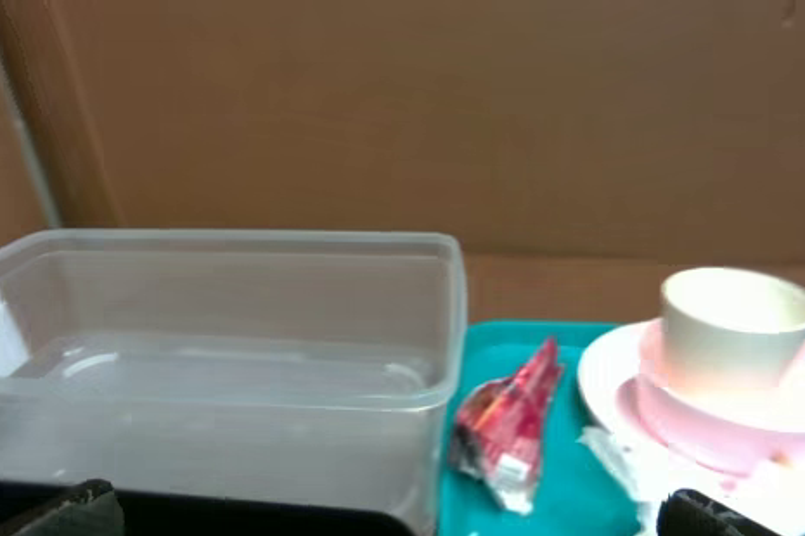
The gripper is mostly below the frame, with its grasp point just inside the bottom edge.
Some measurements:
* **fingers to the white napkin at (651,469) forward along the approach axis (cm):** 13.9
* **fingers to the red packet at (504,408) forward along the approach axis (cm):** 21.3
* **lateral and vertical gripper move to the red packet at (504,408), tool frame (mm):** right by 68, then down by 132
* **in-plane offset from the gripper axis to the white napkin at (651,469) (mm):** right by 125, then down by 115
